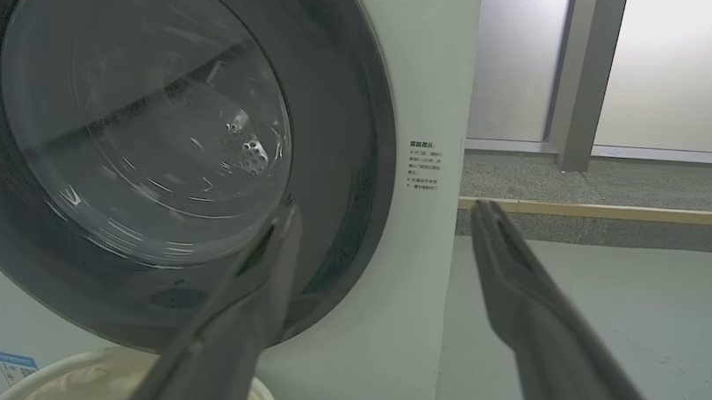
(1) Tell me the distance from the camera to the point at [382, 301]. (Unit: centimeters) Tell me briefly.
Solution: 46.8 centimeters.
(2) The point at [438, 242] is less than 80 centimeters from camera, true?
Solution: Yep
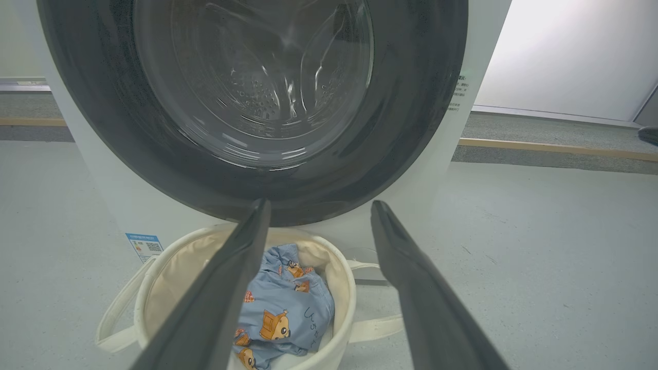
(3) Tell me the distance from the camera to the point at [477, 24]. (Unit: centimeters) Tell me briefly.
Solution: 28.3 centimeters.
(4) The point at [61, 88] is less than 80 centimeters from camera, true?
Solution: Yep
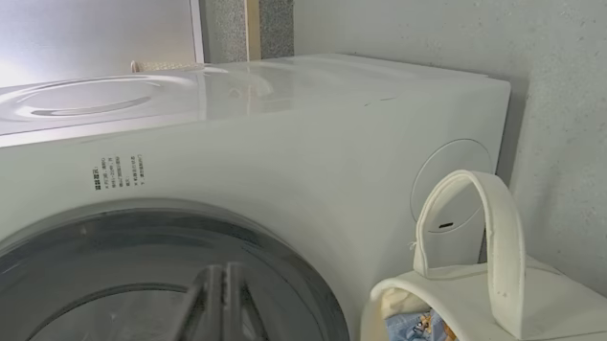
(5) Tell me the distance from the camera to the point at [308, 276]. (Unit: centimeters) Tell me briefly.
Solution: 47.8 centimeters.
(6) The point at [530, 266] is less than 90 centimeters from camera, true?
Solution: Yep
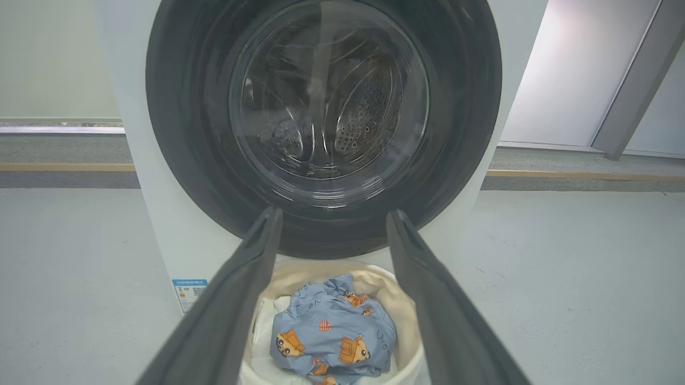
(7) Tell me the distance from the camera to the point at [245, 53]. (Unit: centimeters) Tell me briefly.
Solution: 35.1 centimeters.
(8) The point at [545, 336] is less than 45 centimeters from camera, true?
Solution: Nope
